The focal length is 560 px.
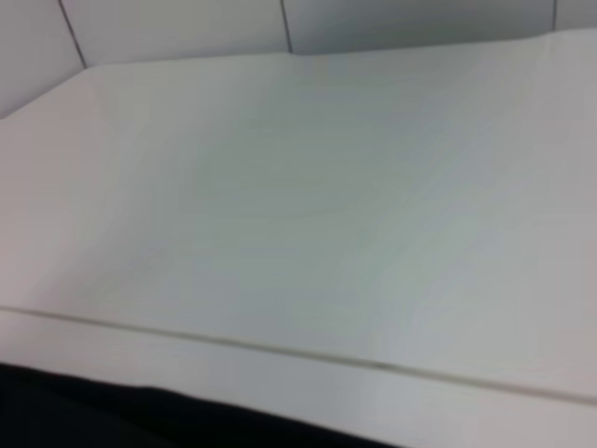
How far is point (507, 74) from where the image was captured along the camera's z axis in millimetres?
692

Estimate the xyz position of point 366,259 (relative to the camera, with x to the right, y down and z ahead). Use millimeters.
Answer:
(48, 27, 435)

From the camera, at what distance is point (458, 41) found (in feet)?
2.663

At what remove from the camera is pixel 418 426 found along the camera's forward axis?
30.7 centimetres

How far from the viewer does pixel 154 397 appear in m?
0.353

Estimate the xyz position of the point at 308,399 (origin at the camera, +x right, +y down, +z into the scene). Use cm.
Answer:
(0.2, 10.3, 33.5)

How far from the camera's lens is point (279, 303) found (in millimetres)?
411

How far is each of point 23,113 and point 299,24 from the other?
1.480 ft

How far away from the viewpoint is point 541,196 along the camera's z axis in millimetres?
467

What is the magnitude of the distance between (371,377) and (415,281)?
0.091m

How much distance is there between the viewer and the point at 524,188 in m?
0.481

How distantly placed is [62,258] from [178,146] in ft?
0.720

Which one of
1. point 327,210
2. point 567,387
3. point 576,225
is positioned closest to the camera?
point 567,387

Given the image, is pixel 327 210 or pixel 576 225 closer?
pixel 576 225

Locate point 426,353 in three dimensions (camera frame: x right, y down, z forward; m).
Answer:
(0.075, 0.079, 0.348)

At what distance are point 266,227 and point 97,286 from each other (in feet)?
0.486

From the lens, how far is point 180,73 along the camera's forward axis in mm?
917

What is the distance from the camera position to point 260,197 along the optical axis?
0.546m

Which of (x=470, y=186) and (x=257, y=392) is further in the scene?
(x=470, y=186)

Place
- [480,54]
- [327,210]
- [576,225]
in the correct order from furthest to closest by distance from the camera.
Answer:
[480,54] > [327,210] > [576,225]

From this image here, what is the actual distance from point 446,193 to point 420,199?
0.91 inches

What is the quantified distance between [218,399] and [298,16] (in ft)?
2.158

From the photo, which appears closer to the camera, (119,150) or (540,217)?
(540,217)
